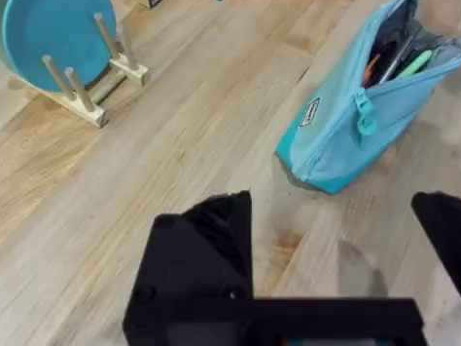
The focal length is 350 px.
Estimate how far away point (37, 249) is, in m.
0.315
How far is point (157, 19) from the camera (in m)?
0.441
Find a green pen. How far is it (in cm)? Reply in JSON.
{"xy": [425, 58], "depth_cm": 38.1}
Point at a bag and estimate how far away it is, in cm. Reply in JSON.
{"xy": [354, 118], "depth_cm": 29.6}
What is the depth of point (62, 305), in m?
0.297
